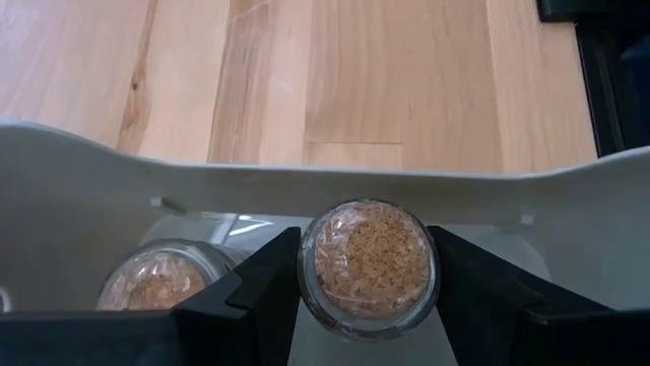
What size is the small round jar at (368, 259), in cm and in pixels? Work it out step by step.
True size ≈ 3.6 cm
Endpoints: (368, 199), (368, 340)
Size in the image = 340 - 199 = 141 px
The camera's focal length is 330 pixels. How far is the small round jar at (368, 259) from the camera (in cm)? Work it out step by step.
Distance from the camera = focal length · true size / size in the image = 330 · 3.6 / 141 = 8.4 cm
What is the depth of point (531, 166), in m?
0.159
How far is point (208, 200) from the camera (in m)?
0.134
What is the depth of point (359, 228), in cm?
8.6
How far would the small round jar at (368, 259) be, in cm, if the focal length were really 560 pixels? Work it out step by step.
Distance from the camera = focal length · true size / size in the image = 560 · 3.6 / 141 = 14.3 cm
